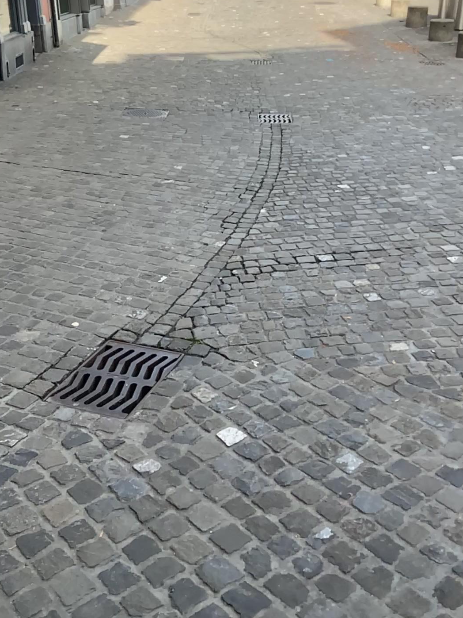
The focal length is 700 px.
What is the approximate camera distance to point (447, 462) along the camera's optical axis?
234cm

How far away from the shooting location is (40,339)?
10.5 ft

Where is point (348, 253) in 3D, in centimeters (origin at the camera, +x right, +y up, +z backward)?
(68, 33, -408)

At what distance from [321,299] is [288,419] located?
106 centimetres

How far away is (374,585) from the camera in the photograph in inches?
74.2

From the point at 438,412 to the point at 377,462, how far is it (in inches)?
15.4

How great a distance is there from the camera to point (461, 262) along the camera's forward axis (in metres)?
3.92

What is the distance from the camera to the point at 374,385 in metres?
2.79

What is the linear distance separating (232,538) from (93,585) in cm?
41

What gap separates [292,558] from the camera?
78.1 inches

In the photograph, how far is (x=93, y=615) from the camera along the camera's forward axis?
1812 mm

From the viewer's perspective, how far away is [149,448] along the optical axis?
2.49m

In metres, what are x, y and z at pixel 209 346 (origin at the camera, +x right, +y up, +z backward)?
(-0.10, -0.17, -3.16)

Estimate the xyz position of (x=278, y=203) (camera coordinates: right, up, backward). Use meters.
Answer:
(0.33, 0.74, -4.87)

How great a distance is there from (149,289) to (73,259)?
23.7 inches

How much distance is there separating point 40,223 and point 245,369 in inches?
85.6

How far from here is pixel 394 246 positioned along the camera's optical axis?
415 cm

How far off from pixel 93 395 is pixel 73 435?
28cm
